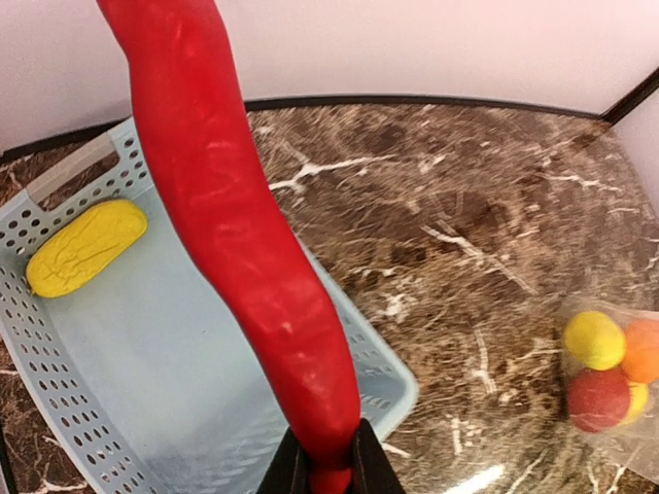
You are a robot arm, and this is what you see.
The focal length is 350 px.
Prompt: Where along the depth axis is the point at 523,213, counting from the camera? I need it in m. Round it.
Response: 0.41 metres

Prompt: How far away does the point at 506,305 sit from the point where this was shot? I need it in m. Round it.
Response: 0.35 metres

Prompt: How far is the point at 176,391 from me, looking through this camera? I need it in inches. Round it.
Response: 10 inches

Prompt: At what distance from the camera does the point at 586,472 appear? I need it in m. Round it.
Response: 0.30 metres

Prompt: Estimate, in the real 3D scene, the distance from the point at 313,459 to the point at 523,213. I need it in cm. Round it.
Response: 44 centimetres

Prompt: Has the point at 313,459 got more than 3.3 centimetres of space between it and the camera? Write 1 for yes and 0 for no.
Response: 1

